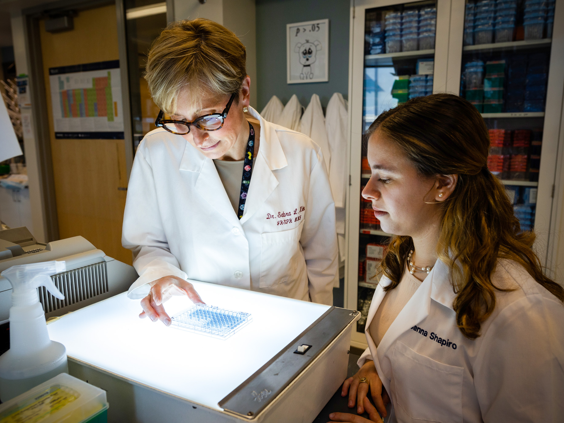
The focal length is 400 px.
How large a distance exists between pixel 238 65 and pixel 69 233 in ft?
11.3

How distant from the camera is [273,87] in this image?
318cm

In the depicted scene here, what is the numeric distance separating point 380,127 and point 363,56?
1629 mm

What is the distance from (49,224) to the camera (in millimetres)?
3916

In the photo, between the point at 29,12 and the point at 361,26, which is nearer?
the point at 361,26

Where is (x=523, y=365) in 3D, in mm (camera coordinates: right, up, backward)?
(474, -302, -765)

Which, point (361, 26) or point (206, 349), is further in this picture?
point (361, 26)

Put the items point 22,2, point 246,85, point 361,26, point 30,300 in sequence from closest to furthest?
point 30,300
point 246,85
point 361,26
point 22,2

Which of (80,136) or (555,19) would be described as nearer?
(555,19)

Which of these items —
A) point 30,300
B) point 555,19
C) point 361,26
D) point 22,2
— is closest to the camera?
point 30,300

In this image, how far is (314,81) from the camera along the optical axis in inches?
117

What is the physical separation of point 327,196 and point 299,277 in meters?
0.33

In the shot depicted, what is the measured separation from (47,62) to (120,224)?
166cm

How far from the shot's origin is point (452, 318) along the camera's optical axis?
0.91 metres

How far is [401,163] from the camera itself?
984mm

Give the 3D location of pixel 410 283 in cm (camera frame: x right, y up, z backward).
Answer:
(37, -21, -114)

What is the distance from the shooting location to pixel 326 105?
2.96m

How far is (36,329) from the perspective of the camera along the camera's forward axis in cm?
72

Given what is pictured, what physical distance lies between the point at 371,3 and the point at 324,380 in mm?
2287

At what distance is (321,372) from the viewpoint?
31.9 inches

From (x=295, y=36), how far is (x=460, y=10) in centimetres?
123

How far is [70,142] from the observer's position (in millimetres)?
3702

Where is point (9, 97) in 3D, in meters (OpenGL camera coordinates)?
(-3.26, 1.36, -4.85)
